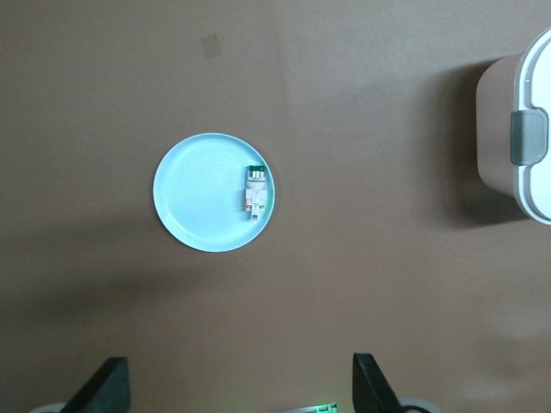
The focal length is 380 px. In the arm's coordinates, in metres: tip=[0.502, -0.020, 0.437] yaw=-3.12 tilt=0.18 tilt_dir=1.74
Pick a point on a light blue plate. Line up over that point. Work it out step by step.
Light blue plate: at (199, 183)
Spot straight below the gripper: (252, 190)
Error right in the image ≈ -0.082 m
Error up in the image ≈ 0.008 m
Image right, in the arm's axes = (cos(yaw), sin(yaw)) = (cos(-3.12), sin(-3.12)) = (-1.000, -0.022)
Image up, in the arm's axes = (-sin(yaw), cos(yaw)) = (0.022, -1.000)
Move = error right * image right + error up * image up = -0.082 * (-1.000, -0.022) + 0.008 * (0.022, -1.000) = (0.082, -0.006) m
Goal = tip + move = (0.502, -0.020) + (0.082, -0.006) = (0.584, -0.026) m
Distance to move = sqrt(0.082^2 + (-0.006)^2) = 0.082 m
Lined up already (within 0.02 m)? 0.082 >= 0.02, so no
